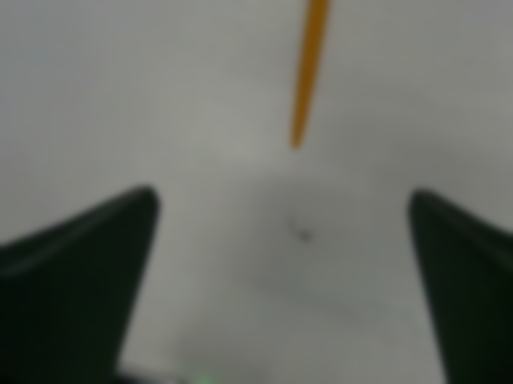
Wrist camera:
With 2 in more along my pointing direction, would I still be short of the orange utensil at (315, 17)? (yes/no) Yes.
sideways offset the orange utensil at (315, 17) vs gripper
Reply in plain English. Approximately 0.5 in right.
